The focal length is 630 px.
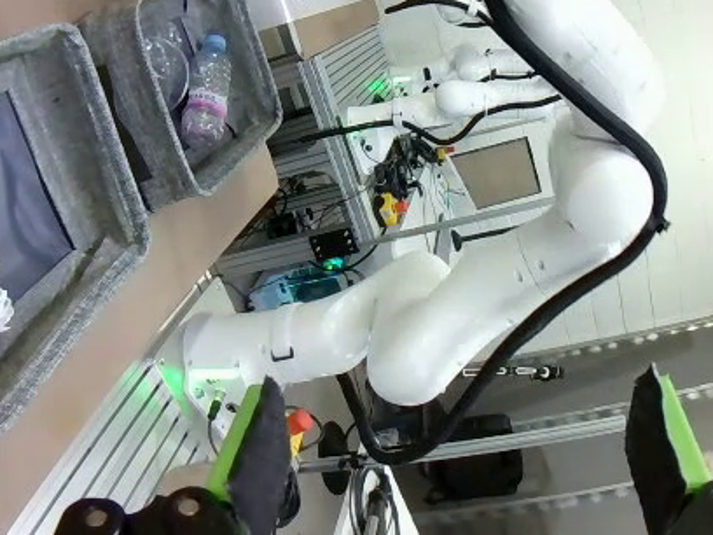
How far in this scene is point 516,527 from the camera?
3132 millimetres

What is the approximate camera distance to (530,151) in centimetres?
266.8

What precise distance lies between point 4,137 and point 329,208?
1768 mm

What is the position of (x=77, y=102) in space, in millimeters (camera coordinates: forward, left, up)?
(516, 251, 142)

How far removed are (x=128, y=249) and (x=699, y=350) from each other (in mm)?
3932

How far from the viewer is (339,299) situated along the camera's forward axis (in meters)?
0.884

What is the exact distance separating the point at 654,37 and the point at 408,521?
2808 mm

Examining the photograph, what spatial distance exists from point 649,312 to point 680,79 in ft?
5.013

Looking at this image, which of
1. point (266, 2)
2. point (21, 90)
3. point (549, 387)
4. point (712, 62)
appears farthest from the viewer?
point (549, 387)

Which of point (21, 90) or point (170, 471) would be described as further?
point (170, 471)

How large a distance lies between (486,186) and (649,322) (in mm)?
1801

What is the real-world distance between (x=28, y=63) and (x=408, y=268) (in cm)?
55.3

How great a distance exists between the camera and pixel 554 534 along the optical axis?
298.9 centimetres

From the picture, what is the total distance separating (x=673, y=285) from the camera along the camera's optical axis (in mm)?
3661

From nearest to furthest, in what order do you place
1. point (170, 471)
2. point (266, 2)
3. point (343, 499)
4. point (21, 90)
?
point (21, 90)
point (170, 471)
point (343, 499)
point (266, 2)

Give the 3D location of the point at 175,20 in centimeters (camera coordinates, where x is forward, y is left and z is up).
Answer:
(77.4, 24.5, 32.1)

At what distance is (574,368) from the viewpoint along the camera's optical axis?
3.903 m

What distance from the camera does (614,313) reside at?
3806mm

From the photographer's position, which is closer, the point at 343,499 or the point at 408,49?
the point at 343,499

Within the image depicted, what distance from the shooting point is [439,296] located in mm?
744

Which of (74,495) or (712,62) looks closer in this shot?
(74,495)

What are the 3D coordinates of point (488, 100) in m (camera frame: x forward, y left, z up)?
(1.752, -0.375, 0.479)

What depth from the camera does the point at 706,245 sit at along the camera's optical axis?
3468 mm
